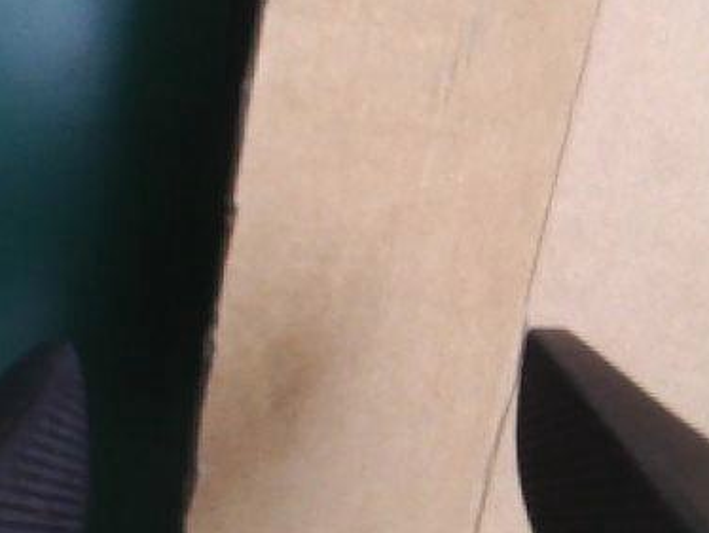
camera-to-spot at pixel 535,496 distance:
11.8 cm
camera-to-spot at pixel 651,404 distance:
10.1 cm
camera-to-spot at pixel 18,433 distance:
9.4 cm
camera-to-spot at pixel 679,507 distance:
8.2 cm
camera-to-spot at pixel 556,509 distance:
11.1 cm
